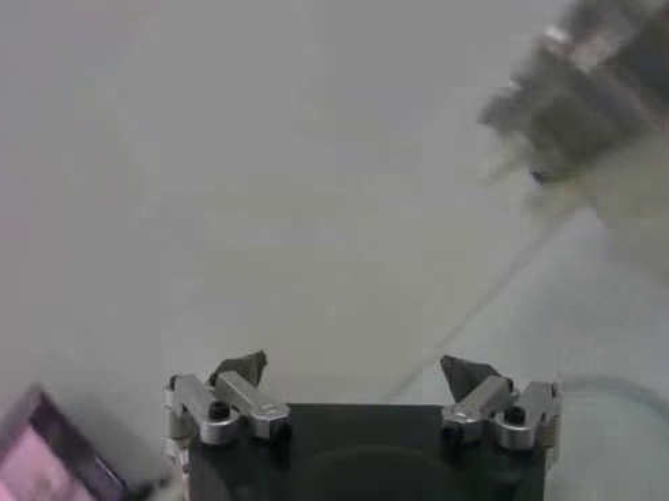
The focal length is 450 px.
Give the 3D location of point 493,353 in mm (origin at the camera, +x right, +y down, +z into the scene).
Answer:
(201, 130, 563)

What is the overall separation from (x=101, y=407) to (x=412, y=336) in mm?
556

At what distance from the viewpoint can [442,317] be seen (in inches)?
27.61

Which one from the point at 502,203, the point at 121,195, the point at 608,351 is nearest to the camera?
the point at 608,351

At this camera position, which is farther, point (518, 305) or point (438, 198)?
point (438, 198)

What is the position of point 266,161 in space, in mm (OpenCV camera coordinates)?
(-107, -139, 704)

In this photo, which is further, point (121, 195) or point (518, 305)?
point (121, 195)

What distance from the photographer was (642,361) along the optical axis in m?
0.360

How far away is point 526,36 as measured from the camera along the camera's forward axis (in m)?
0.642

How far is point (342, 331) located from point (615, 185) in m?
0.476

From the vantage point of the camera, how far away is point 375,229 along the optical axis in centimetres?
69.7

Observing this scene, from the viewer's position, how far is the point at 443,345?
703mm

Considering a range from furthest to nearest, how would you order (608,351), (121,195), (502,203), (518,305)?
(121,195) → (502,203) → (518,305) → (608,351)

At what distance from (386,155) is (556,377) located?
1.287 ft

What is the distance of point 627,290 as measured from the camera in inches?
17.01

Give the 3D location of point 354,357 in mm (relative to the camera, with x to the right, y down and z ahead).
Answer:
(33, 172, 723)

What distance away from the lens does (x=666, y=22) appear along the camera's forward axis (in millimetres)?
243

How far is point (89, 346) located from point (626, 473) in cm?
78.2

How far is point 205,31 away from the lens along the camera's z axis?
2.269 feet

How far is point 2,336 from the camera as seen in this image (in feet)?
2.597

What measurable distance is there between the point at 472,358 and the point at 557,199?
0.978 ft

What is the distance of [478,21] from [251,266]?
1.649 feet

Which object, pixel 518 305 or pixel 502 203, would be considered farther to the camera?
pixel 502 203
